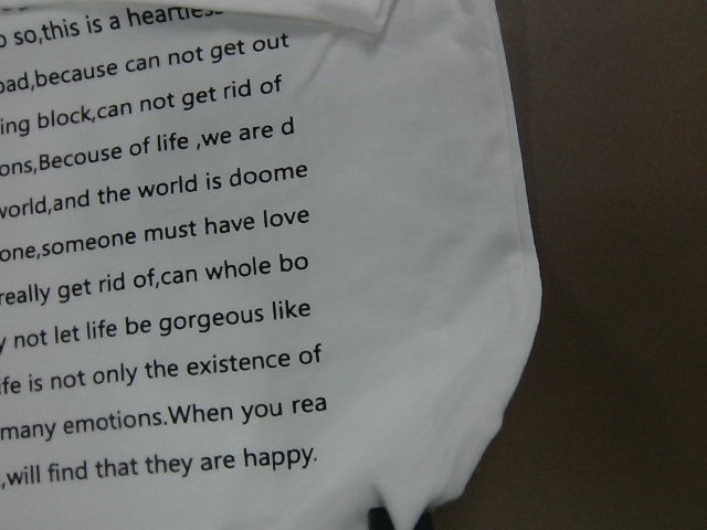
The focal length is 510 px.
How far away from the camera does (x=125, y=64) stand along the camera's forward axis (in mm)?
260

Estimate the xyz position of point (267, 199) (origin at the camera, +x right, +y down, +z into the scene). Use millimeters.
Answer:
(-42, -31, 246)

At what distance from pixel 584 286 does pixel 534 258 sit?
0.086 ft

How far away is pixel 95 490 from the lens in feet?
0.787

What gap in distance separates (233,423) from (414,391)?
85 mm

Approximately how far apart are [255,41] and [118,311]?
0.149 metres

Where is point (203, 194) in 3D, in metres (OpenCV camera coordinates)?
(-0.074, -0.033, 0.249)

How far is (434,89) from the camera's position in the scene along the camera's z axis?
246 millimetres

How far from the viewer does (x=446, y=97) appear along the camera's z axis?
0.803 feet

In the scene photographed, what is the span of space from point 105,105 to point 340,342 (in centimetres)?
16.9

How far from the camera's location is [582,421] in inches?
8.95

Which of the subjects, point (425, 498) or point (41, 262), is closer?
point (425, 498)

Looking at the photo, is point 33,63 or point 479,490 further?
point 33,63

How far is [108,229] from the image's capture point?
25.2 centimetres

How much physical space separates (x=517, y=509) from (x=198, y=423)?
0.492 ft

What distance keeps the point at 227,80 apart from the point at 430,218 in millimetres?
121

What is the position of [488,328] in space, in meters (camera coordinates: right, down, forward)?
(0.061, 0.030, 0.232)

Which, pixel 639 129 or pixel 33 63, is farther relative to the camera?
pixel 33 63

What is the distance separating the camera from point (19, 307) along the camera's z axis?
0.254 metres

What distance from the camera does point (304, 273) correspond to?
241 millimetres

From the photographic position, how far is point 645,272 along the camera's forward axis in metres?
0.231
